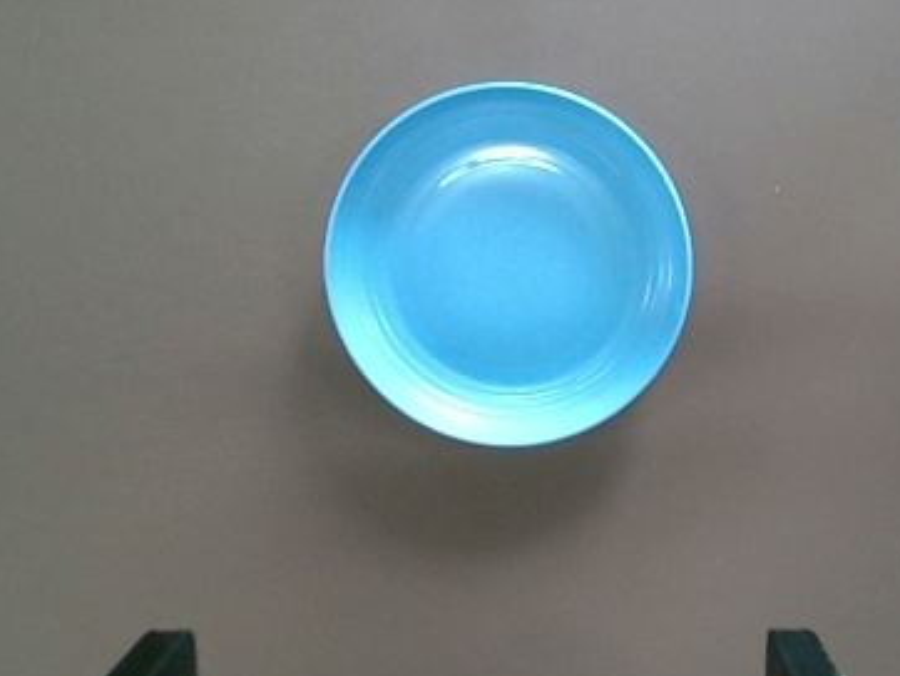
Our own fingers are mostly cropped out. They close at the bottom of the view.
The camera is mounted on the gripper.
50 cm forward along the gripper axis — would that still leave it short of the blue plate @ <505, 232>?
Nope.
